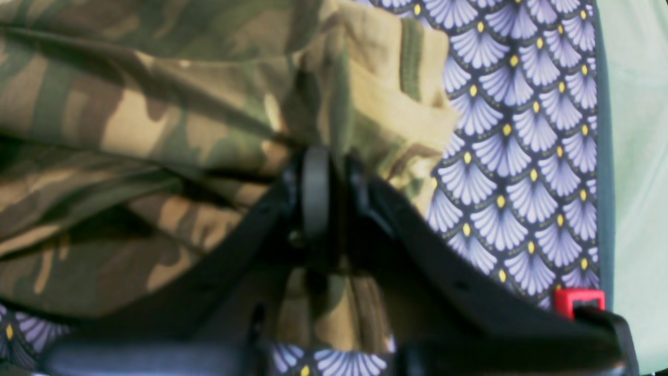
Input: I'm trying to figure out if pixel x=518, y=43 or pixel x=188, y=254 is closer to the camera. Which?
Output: pixel x=188, y=254
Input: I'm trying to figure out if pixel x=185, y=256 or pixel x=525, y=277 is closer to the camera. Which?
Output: pixel x=185, y=256
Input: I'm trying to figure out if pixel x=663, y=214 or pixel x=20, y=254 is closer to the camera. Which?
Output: pixel x=20, y=254
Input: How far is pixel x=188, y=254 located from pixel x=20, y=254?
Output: about 5.8 cm
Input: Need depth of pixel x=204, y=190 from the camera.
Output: about 11.8 cm
